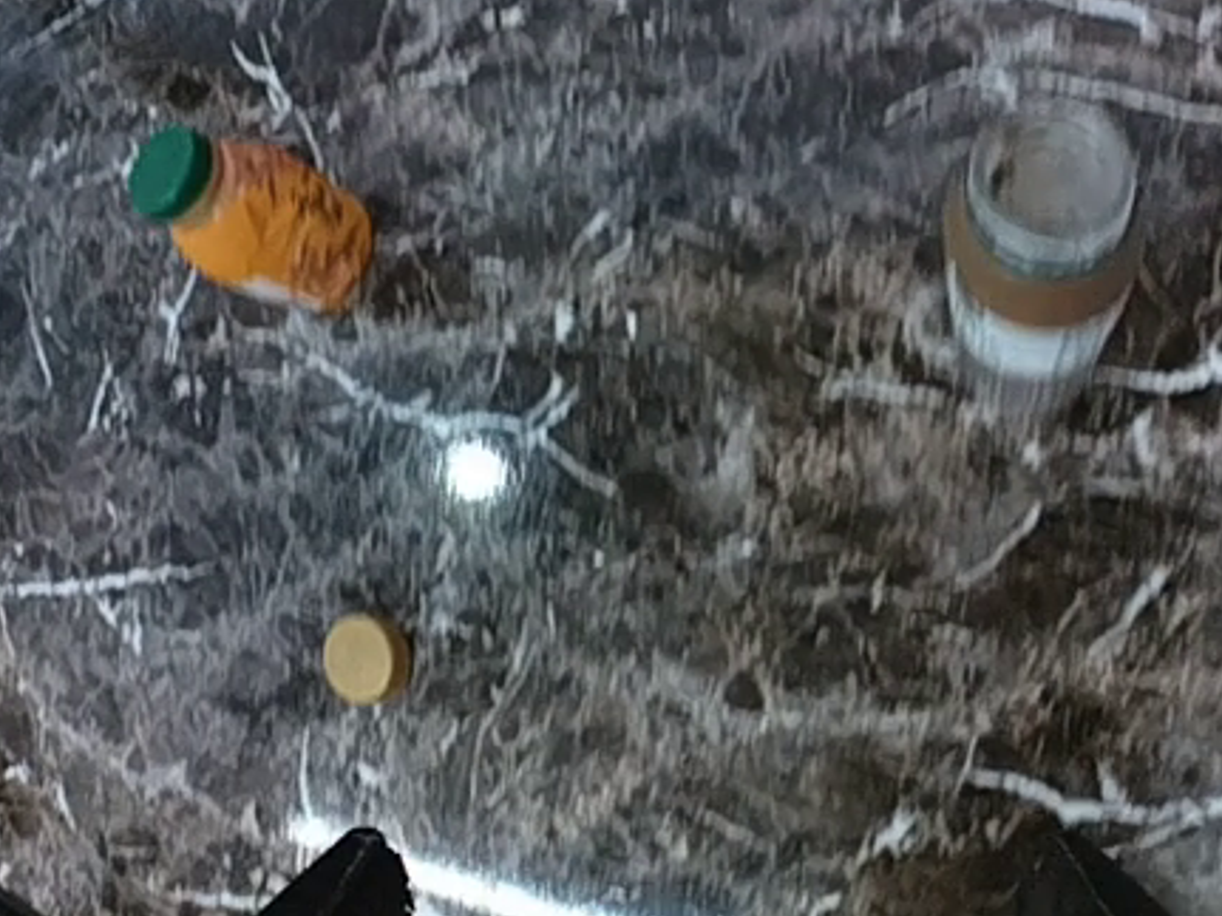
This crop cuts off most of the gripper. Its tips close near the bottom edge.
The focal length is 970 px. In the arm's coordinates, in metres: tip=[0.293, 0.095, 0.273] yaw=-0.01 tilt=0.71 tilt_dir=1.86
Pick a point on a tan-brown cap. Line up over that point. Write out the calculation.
Tan-brown cap: pixel (364, 648)
Spot straight below the gripper: (896, 692)
Offset right in the picture ≈ -0.221 m
Offset up in the picture ≈ 0.012 m
Picture right, in the arm's axes = (cos(yaw), sin(yaw)) = (cos(-0.01), sin(-0.01)) = (1.000, -0.010)
Picture up, in the arm's axes = (-sin(yaw), cos(yaw)) = (0.010, 1.000)
Move = offset right * picture right + offset up * picture up = -0.221 * (1.000, -0.010) + 0.012 * (0.010, 1.000) = (-0.221, 0.014) m
New position = tip + move = (0.293, 0.095) + (-0.221, 0.014) = (0.072, 0.109) m
Length of the move = sqrt((-0.221)^2 + 0.014^2) = 0.221 m
Already lined up (within 0.02 m)? 0.221 >= 0.02, so no
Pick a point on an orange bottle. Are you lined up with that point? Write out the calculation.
Orange bottle: pixel (259, 222)
Spot straight below the gripper: (896, 692)
Offset right in the picture ≈ -0.243 m
Offset up in the picture ≈ 0.182 m
Picture right, in the arm's axes = (cos(yaw), sin(yaw)) = (cos(-0.01), sin(-0.01)) = (1.000, -0.010)
Picture up, in the arm's axes = (-sin(yaw), cos(yaw)) = (0.010, 1.000)
Move = offset right * picture right + offset up * picture up = -0.243 * (1.000, -0.010) + 0.182 * (0.010, 1.000) = (-0.241, 0.184) m
New position = tip + move = (0.293, 0.095) + (-0.241, 0.184) = (0.052, 0.279) m
Length of the move = sqrt((-0.241)^2 + 0.184^2) = 0.303 m
Lined up (within 0.02 m)? 0.303 >= 0.02, so no
